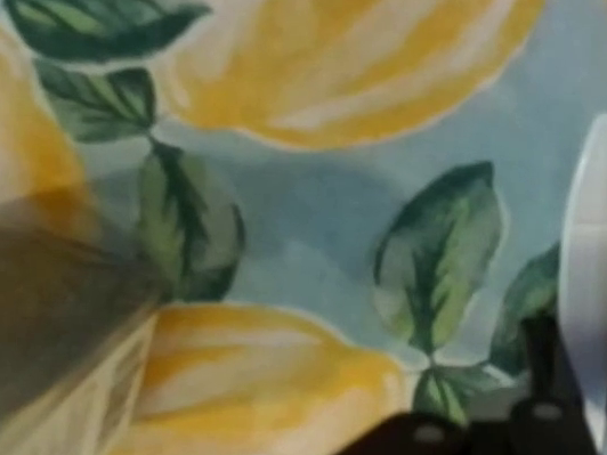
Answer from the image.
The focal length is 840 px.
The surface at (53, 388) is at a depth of 0.140 meters.
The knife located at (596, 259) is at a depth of 0.155 meters.
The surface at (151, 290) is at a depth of 0.174 meters.
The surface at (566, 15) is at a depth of 0.147 meters.
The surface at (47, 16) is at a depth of 0.170 meters.
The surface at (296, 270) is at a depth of 0.172 meters.
